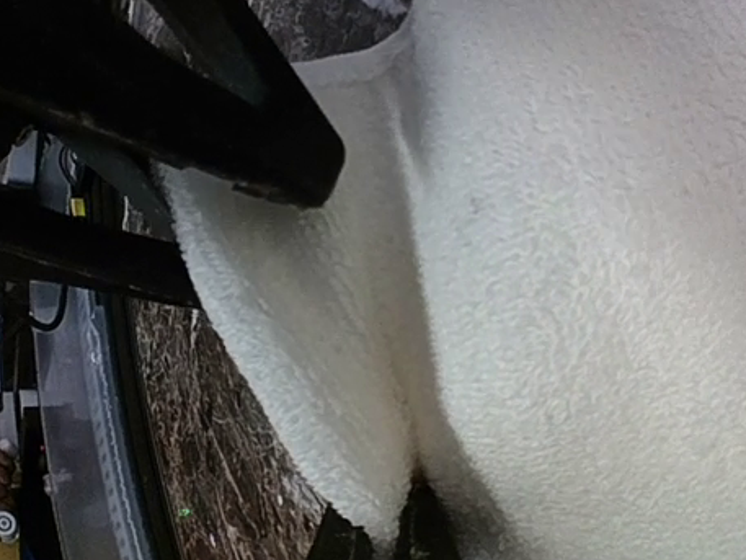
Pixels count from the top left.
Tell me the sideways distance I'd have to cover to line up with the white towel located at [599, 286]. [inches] Maybe 1.2 in right.
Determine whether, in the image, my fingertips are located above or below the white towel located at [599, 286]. The fingertips appear below the white towel located at [599, 286] in the image.
